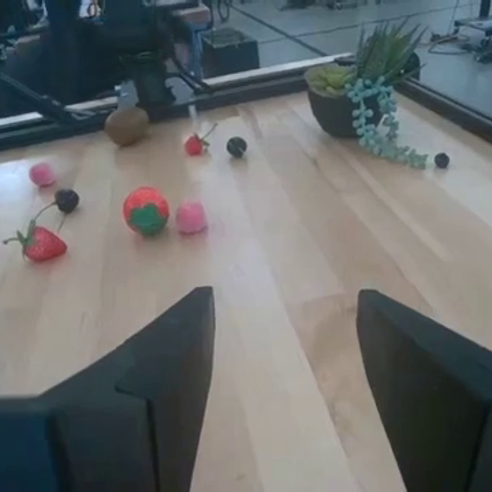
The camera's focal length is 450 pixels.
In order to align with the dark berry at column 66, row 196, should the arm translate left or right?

Left, that's it.

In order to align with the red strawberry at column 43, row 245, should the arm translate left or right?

Left, that's it.

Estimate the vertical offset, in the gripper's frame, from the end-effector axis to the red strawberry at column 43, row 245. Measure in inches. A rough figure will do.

It's 3 in down.

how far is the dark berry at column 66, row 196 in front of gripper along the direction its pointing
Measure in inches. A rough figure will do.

14 in forward.

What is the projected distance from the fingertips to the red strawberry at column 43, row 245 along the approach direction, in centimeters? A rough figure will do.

28 cm more.

